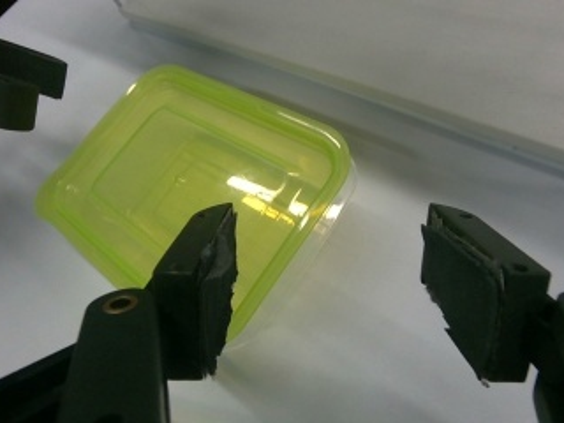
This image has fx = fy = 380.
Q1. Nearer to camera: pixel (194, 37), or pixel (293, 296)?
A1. Pretty sure it's pixel (293, 296).

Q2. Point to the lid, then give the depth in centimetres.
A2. (261, 187), 19 cm

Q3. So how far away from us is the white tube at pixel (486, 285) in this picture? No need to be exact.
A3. This photo doesn't show any white tube.

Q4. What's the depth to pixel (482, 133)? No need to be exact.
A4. Roughly 19 cm.

